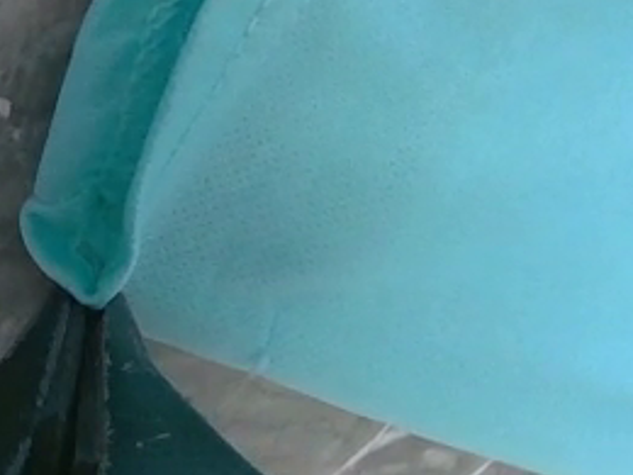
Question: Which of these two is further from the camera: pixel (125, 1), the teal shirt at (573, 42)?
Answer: The teal shirt at (573, 42) is the more distant one.

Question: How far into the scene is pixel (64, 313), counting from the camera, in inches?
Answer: That's 4.9 in.

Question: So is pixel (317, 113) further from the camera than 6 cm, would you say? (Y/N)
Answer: Y

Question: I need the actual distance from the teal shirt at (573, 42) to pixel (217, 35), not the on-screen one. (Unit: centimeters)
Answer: Somewhere around 5.9 cm.

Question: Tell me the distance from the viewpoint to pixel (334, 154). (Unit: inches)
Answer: About 6.1 in from the camera.

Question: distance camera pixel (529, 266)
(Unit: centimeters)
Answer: That's 18.2 cm.

